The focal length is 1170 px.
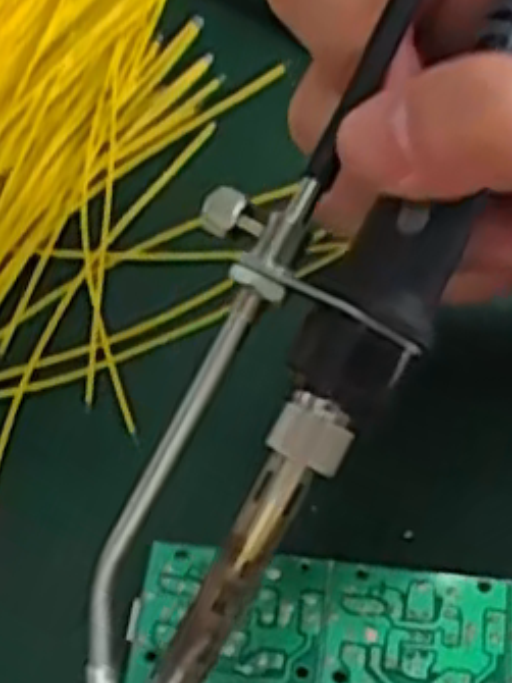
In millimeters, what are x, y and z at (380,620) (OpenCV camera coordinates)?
(24, 53, 219)

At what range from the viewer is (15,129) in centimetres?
30.4

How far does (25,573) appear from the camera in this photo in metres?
0.246

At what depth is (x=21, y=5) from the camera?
0.323m

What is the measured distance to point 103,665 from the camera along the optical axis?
0.187 m

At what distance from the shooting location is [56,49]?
1.062 ft

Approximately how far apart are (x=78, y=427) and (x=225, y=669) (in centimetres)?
7.1

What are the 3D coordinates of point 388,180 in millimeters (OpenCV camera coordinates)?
(21, -25, 181)

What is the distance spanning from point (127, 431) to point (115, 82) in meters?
0.103

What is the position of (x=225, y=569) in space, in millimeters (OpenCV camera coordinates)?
(-5, 37, 186)

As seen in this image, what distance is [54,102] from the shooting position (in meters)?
0.311

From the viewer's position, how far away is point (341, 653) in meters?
0.215

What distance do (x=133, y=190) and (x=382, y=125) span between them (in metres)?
0.128

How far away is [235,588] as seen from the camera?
0.608 feet

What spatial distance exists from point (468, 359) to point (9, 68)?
5.59 inches

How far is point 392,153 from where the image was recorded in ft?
0.585
